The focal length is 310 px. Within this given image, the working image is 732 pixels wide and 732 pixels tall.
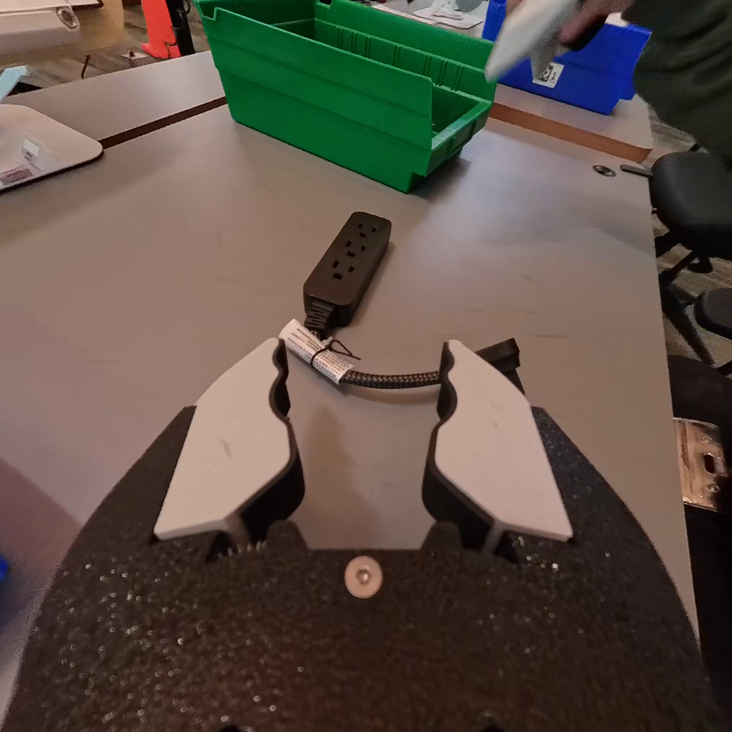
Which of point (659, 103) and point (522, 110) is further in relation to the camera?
point (522, 110)

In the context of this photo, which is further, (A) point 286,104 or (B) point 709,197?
(B) point 709,197

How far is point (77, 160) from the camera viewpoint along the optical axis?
30.6cm

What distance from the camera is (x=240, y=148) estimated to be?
1.208ft

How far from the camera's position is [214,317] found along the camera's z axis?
8.84 inches

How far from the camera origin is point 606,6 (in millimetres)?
220

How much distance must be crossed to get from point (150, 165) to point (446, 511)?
1.411 feet

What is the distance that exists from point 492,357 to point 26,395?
0.909 feet

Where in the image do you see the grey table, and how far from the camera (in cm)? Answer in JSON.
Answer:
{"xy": [158, 257], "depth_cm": 25.1}

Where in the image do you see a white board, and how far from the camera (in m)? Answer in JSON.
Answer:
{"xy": [43, 150], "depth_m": 0.296}

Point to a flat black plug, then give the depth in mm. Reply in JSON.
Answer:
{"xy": [501, 352], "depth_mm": 193}

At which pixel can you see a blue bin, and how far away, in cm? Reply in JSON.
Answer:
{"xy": [594, 83], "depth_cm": 53.7}

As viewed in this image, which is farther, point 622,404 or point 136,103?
point 136,103

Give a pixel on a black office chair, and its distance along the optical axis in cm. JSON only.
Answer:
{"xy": [697, 206], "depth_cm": 89.5}

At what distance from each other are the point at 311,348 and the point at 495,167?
40.3cm

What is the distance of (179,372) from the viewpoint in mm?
196

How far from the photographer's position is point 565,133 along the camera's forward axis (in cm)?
51.4

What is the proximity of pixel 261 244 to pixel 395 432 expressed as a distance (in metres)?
0.206

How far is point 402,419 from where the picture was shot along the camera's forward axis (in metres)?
0.196

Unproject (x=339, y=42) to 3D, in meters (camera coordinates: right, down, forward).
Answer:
(-0.039, -0.469, 0.445)

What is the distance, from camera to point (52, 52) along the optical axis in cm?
24.1

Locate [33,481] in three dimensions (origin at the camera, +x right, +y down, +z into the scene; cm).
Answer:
(-16.6, 5.8, 15.4)

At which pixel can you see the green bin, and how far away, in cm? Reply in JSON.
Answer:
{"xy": [336, 95], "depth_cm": 30.9}
